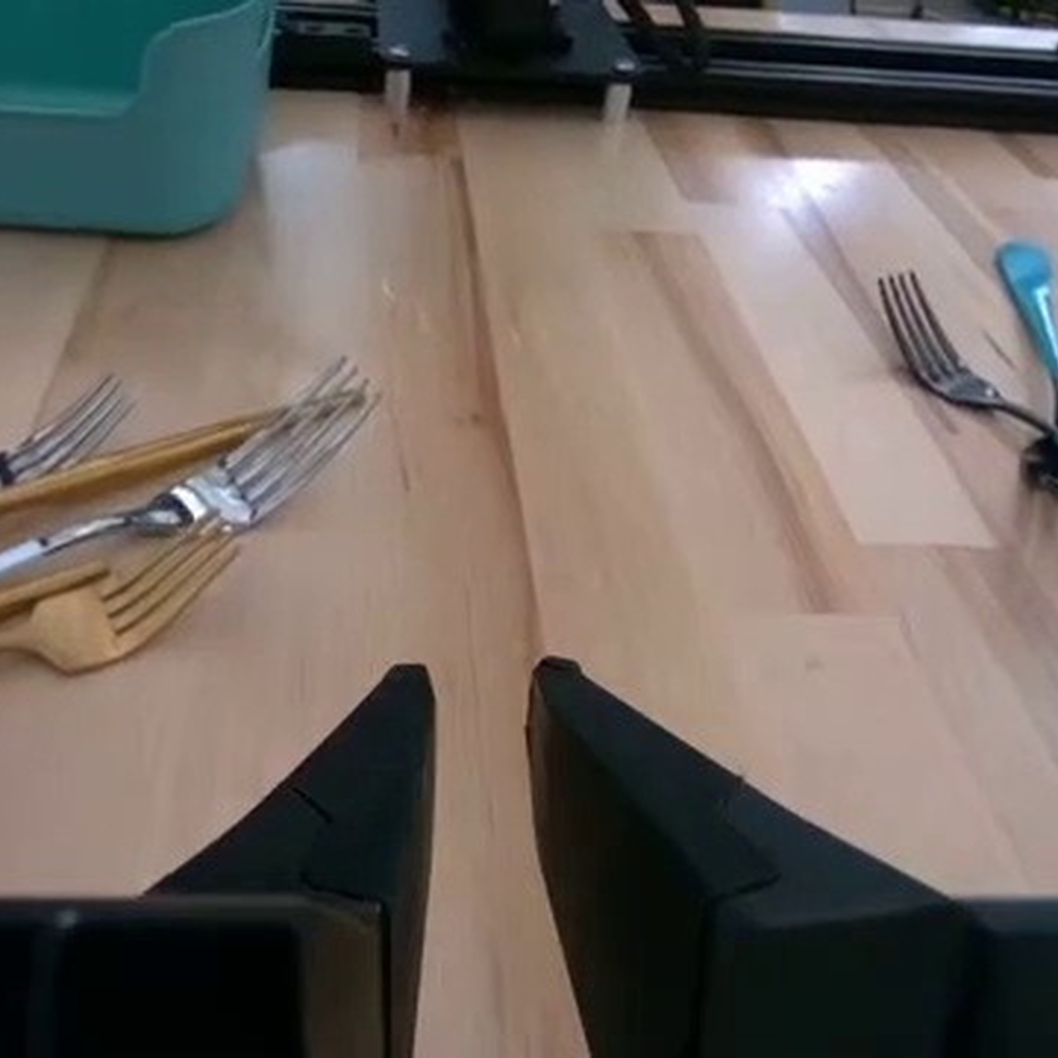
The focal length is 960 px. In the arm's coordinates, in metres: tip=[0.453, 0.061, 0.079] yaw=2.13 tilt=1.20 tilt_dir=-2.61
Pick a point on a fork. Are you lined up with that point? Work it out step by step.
Fork: pixel (950, 380)
Going straight down, the gripper lands at: (426, 1009)
Gap right in the image: about 0.181 m
Gap up in the image: about 0.204 m
Image right, in the arm's axes = (cos(yaw), sin(yaw)) = (cos(2.13), sin(2.13)) = (-0.531, 0.848)
Image up, in the arm's axes = (-sin(yaw), cos(yaw)) = (-0.848, -0.531)
Move = gap right * image right + gap up * image up = 0.181 * (-0.531, 0.848) + 0.204 * (-0.848, -0.531) = (-0.269, 0.045) m
New position = tip + move = (0.453, 0.061) + (-0.269, 0.045) = (0.184, 0.106) m
Distance to move = sqrt((-0.269)^2 + 0.045^2) = 0.273 m
Lined up (within 0.02 m)? 0.273 >= 0.02, so no
